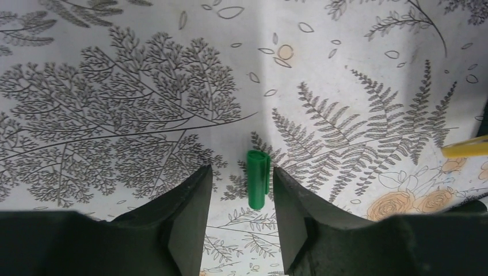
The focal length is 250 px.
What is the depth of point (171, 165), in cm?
14.5
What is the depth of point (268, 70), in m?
0.124
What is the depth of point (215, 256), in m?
0.196
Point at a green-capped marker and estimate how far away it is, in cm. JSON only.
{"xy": [258, 158], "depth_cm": 14.3}
